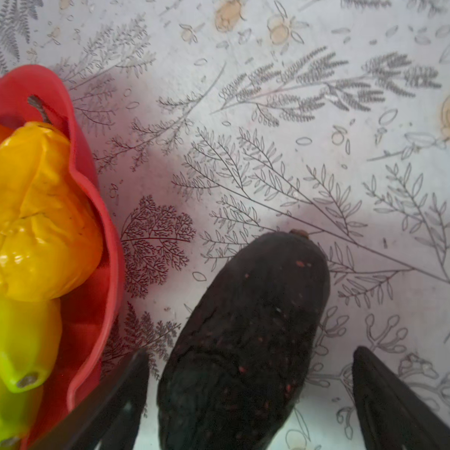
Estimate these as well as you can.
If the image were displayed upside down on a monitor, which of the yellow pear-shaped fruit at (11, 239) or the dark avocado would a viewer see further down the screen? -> the yellow pear-shaped fruit
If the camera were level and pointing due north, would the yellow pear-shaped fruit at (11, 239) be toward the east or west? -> west
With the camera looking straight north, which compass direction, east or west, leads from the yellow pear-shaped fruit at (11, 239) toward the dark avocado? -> east
